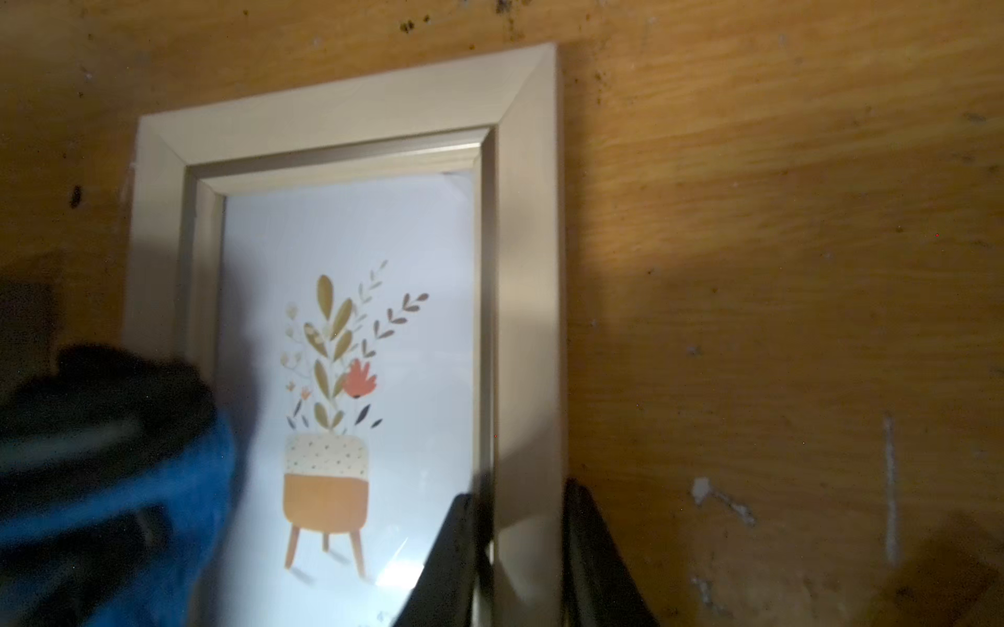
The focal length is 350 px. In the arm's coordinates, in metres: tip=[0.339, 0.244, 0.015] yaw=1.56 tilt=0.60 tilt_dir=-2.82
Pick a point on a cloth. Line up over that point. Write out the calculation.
Cloth: at (136, 489)
Spot straight below the gripper: (503, 512)
Error right in the picture ≈ -0.082 m
Error up in the picture ≈ 0.009 m
Picture right, in the arm's axes = (cos(yaw), sin(yaw)) = (cos(1.56), sin(1.56)) = (0.011, 1.000)
Picture up, in the arm's axes = (-sin(yaw), cos(yaw)) = (-1.000, 0.011)
Move = error right × picture right + error up × picture up = -0.082 × (0.011, 1.000) + 0.009 × (-1.000, 0.011) = (-0.010, -0.082) m
Goal = tip + move = (0.339, 0.244) + (-0.010, -0.082) = (0.329, 0.162) m
Length of the move = √((-0.010)² + (-0.082)²) = 0.083 m
Lined up already (within 0.02 m)? 0.083 ≥ 0.02, so no
